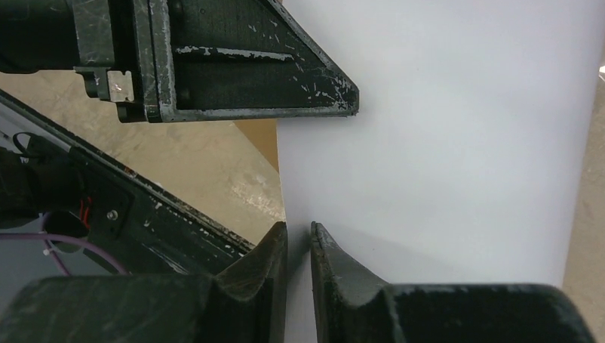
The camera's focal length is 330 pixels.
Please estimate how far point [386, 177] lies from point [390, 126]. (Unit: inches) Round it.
1 in
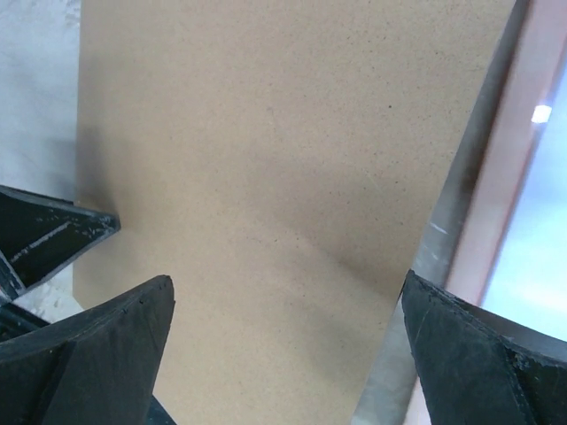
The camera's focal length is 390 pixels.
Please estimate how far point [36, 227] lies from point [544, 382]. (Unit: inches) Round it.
11 in
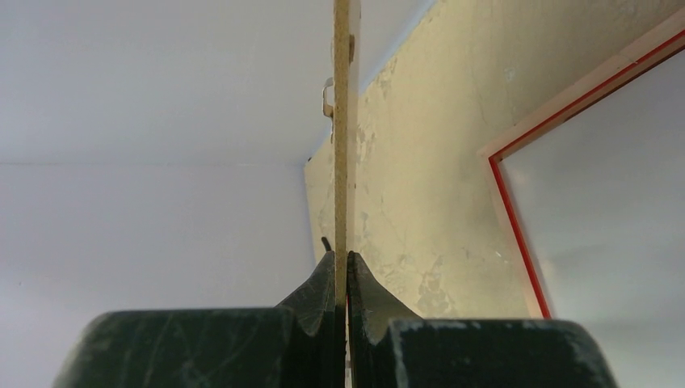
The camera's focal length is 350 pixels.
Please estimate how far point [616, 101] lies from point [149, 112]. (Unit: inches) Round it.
30 in
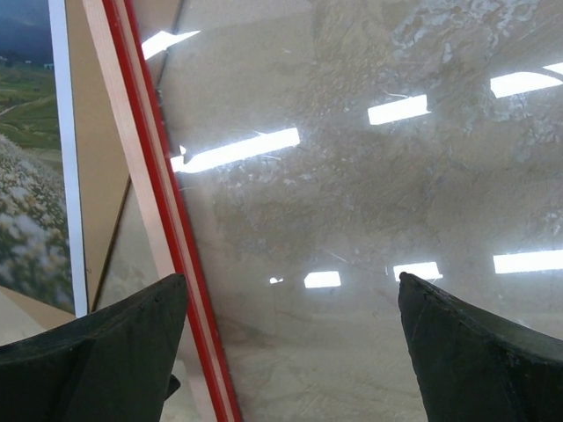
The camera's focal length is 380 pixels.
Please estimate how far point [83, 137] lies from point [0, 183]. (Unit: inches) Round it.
5 in
